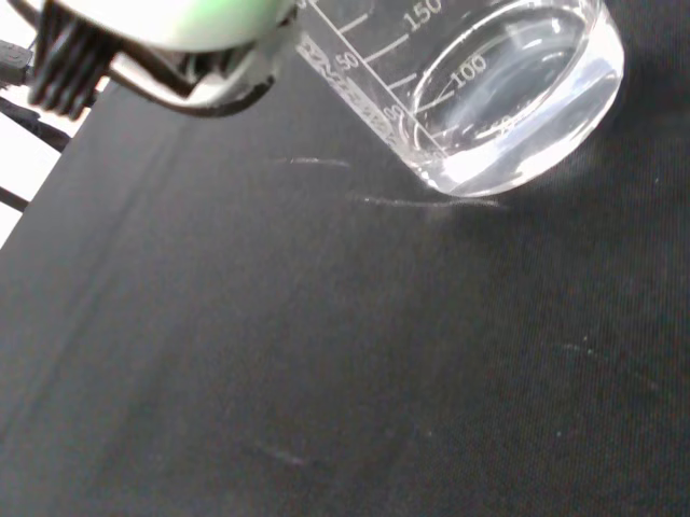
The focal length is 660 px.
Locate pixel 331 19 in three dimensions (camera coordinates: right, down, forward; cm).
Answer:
(-0.4, -5.3, 14.7)

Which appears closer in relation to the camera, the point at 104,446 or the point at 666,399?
the point at 666,399

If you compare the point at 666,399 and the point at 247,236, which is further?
the point at 247,236

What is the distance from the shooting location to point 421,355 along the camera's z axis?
0.534 ft

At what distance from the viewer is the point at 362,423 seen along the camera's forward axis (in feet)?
0.54

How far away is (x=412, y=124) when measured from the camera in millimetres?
167

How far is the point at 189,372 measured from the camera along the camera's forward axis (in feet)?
0.77

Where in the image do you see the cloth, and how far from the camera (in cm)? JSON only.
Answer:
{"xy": [322, 355], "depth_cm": 18.9}

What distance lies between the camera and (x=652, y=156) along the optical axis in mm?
150

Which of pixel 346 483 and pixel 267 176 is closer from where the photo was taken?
pixel 346 483

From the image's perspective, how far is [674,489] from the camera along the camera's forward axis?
0.356 ft

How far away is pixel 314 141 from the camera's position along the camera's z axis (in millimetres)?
269

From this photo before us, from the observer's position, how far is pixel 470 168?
0.561 ft

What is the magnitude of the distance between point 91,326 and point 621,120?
0.26 metres

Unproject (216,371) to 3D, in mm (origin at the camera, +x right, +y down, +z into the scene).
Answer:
(-44, 38, 222)

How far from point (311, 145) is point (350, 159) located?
0.112ft

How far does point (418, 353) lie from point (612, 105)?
79mm

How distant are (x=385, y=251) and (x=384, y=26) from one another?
0.07 m
